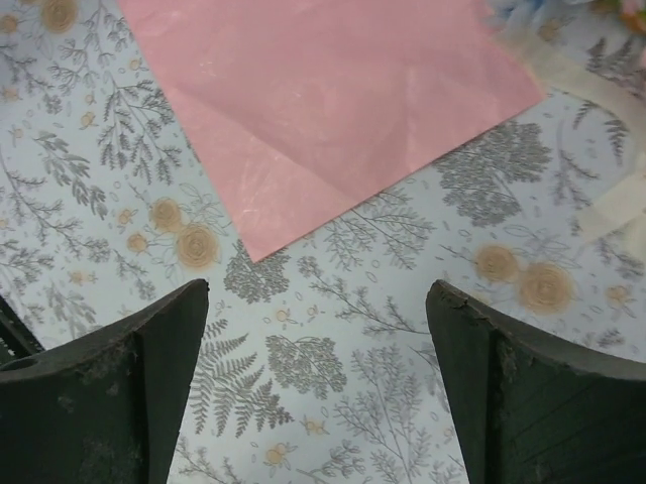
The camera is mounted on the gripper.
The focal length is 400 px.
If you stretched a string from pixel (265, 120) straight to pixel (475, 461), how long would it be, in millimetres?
About 298 millimetres apart.
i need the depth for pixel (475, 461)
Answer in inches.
4 inches or so.
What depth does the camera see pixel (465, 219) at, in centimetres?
Pixel (465, 219) sits about 31 centimetres away.
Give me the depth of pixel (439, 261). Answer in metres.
It's 0.32 metres away.
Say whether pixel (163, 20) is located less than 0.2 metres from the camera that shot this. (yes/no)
no
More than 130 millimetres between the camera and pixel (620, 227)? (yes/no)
yes
